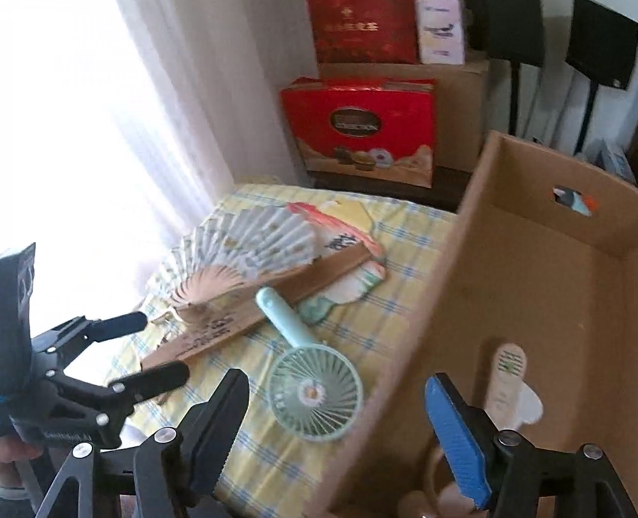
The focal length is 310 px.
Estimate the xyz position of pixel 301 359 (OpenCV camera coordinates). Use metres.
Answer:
(-0.015, 0.083, 0.248)

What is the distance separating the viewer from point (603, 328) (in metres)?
0.225

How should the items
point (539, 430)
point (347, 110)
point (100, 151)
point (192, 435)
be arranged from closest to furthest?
point (192, 435) → point (539, 430) → point (100, 151) → point (347, 110)

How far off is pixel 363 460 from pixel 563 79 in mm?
1045

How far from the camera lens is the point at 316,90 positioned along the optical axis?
1.934ft

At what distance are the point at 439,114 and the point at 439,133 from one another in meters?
0.052

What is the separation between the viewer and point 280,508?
0.666ft

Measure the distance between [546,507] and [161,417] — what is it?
0.398 meters

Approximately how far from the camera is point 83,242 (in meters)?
0.453

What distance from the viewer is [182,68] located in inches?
14.07

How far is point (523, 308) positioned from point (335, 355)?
7.94 inches

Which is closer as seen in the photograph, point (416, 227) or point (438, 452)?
point (438, 452)

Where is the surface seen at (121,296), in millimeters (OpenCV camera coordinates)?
(-424, 68, 567)

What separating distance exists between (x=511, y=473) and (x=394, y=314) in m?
0.257

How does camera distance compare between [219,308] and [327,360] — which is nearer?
[327,360]

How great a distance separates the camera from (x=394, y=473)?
0.198 m

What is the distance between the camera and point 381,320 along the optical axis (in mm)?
304

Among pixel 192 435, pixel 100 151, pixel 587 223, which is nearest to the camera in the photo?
pixel 192 435

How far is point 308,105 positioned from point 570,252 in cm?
57.3

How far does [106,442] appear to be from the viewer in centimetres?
10.6

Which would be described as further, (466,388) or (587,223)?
(587,223)

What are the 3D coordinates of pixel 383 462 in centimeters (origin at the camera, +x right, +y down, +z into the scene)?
(5.0, 15.9, 20.2)

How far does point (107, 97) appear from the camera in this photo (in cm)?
33.2
